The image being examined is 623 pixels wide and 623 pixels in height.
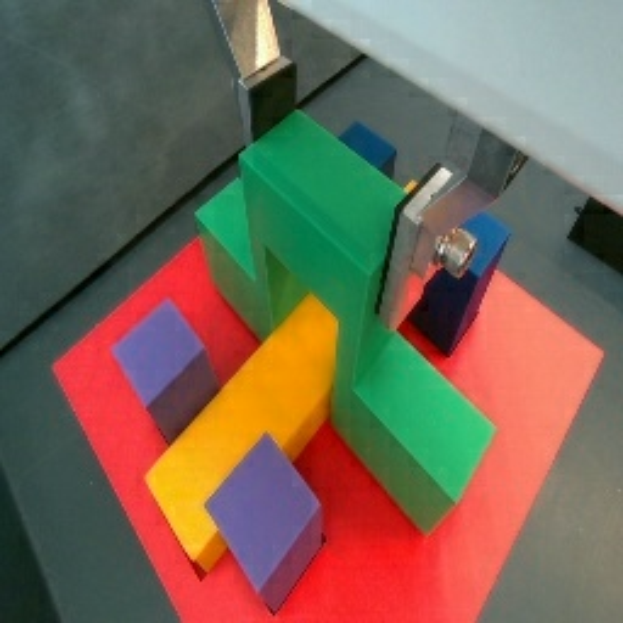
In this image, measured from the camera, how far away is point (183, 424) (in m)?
0.180

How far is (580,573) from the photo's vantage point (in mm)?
215

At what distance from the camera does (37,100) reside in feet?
0.976

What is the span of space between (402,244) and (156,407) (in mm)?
111

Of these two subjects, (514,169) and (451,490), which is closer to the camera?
(514,169)

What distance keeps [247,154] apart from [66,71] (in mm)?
256

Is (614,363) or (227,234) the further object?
(614,363)

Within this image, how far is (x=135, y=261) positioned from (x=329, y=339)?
0.219 meters

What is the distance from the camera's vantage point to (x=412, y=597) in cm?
16.7

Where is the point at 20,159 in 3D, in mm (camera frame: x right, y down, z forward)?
(-221, -91, 294)

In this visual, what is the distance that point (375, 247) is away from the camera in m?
0.122

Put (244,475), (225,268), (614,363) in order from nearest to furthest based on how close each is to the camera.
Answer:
(244,475), (225,268), (614,363)

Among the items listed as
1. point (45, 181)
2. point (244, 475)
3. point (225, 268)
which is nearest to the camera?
point (244, 475)

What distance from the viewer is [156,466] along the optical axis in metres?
0.170

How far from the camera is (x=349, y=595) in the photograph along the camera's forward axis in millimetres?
168

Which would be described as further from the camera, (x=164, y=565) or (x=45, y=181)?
(x=45, y=181)

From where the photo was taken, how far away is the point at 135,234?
0.337 metres

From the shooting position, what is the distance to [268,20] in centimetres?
14.3

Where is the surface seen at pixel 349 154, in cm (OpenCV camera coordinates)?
(1.7, -4.5, 14.2)

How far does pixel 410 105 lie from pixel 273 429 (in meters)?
0.346

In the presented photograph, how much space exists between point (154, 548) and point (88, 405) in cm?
7.6

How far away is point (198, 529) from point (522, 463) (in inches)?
6.21

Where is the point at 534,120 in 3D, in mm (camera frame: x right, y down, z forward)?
(37, -23, 60)
